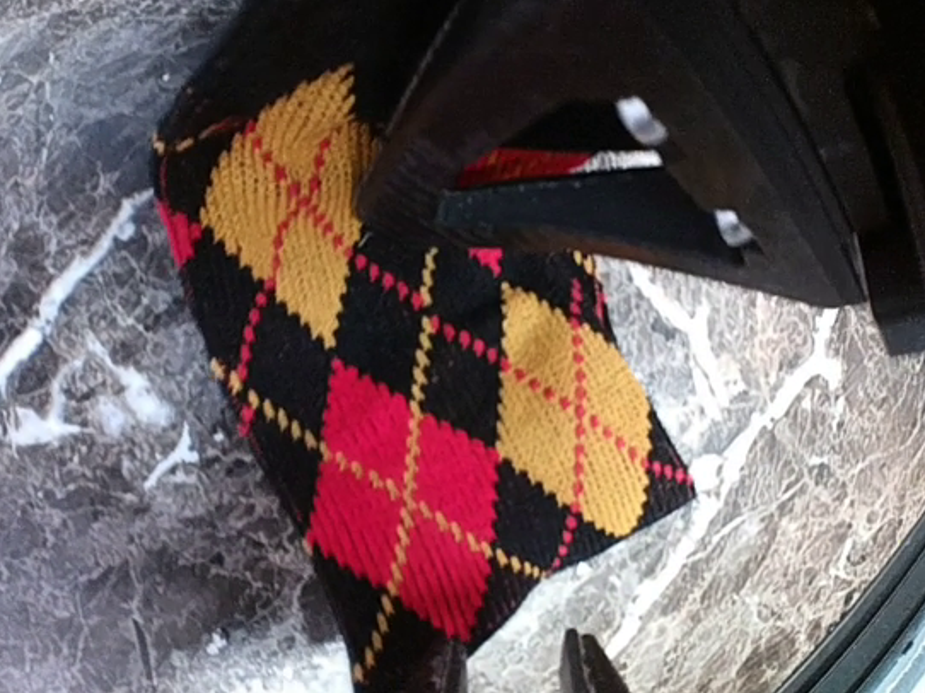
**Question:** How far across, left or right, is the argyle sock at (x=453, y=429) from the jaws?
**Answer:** left 1.3 cm

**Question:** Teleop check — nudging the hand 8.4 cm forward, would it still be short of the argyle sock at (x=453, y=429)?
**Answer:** no

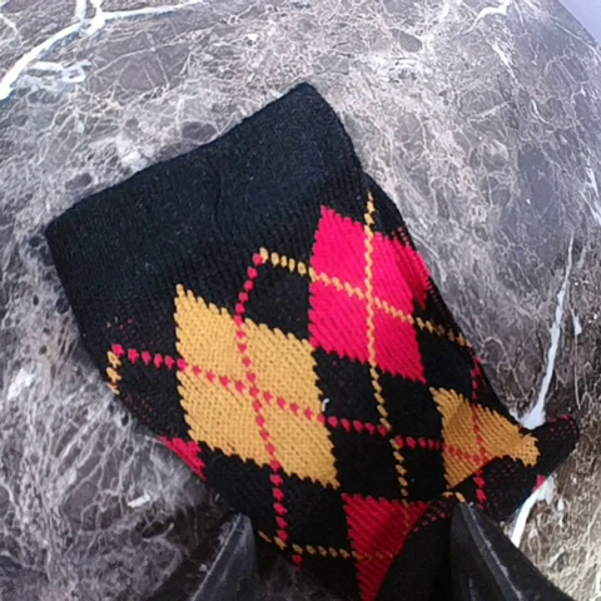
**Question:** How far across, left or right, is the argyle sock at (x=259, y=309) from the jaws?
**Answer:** left 2.4 cm

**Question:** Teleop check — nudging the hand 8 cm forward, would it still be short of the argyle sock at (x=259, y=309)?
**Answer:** no

